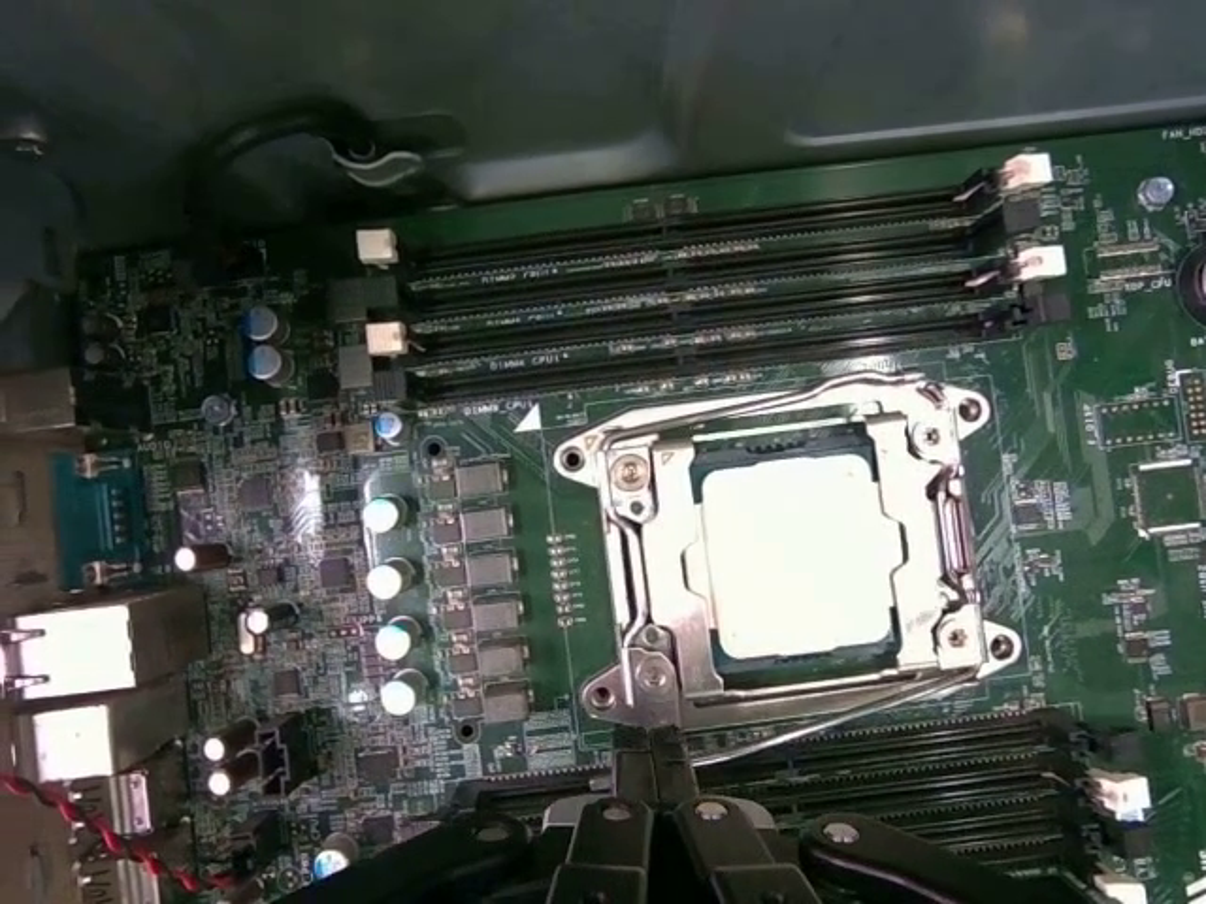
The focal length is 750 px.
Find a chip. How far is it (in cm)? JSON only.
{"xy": [483, 479], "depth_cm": 16.9}
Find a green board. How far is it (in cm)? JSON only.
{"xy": [1090, 545], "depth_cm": 17.5}
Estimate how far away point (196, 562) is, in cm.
16.3
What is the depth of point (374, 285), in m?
0.157
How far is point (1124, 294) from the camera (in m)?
0.177
